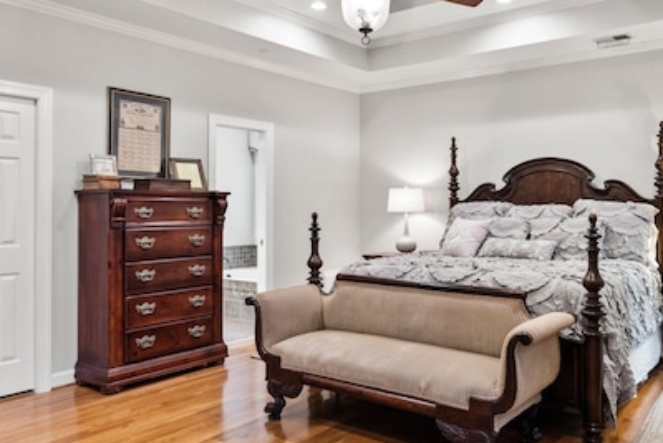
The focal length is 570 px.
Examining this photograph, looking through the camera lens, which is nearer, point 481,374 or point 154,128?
point 481,374

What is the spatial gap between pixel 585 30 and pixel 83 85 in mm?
3794

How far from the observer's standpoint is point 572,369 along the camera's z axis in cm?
301

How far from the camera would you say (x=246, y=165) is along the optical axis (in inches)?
334

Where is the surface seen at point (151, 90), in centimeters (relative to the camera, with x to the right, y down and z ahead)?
(-141, -104, 471)

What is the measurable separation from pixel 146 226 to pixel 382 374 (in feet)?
6.98

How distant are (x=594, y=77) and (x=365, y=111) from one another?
2618 millimetres

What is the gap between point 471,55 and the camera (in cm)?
502

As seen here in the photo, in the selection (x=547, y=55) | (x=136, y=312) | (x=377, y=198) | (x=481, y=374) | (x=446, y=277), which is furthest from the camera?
(x=377, y=198)

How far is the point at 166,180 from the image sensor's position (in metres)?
4.41

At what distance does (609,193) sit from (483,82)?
1.71m

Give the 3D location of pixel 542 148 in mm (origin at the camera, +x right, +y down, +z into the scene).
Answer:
(1992, -686, 5195)

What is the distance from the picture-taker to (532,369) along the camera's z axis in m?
2.67

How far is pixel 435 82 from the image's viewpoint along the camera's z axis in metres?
5.97

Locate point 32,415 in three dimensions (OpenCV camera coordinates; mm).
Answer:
(-1783, 1166, 3688)

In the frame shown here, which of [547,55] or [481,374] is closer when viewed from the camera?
[481,374]

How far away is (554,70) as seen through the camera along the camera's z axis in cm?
512

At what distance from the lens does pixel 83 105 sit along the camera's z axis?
14.2ft

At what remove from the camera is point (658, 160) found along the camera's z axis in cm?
439

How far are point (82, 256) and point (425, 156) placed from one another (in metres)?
3.45

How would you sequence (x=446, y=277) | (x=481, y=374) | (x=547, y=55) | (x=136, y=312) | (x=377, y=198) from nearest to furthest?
(x=481, y=374)
(x=446, y=277)
(x=136, y=312)
(x=547, y=55)
(x=377, y=198)

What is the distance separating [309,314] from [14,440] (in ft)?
5.61
